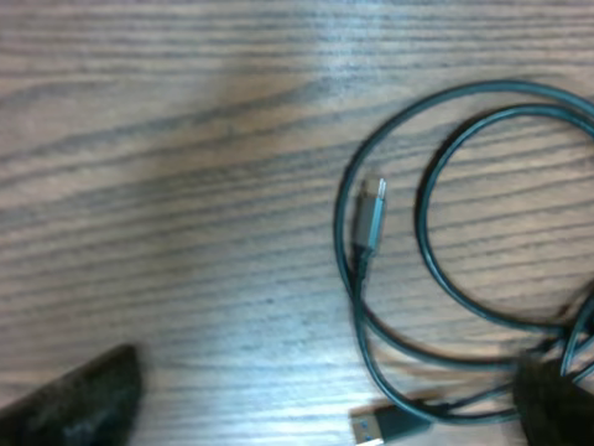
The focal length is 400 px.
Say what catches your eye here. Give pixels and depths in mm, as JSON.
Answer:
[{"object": "small silvery plug", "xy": [371, 214], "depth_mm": 161}, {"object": "flat USB plug", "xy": [380, 425], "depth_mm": 197}]

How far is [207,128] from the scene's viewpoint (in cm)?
15.5

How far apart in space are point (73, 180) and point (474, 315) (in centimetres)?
18.1

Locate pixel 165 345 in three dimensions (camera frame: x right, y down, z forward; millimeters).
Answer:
(-58, 54, 184)

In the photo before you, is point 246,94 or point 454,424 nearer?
point 246,94

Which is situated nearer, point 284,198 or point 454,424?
point 284,198

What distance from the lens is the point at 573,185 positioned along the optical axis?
16.5cm

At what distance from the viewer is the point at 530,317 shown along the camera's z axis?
0.608 ft

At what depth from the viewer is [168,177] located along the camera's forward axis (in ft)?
0.526

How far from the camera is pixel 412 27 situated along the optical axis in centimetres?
14.5

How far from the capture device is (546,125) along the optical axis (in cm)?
15.7

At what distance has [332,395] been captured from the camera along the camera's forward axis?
0.196 m

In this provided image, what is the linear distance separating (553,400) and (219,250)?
0.424 feet

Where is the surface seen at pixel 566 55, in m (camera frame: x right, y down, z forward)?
(0.105, -0.066, 0.148)

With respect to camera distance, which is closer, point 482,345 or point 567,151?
point 567,151

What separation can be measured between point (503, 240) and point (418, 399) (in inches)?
3.57

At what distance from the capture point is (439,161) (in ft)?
0.517

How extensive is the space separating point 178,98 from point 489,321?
168mm
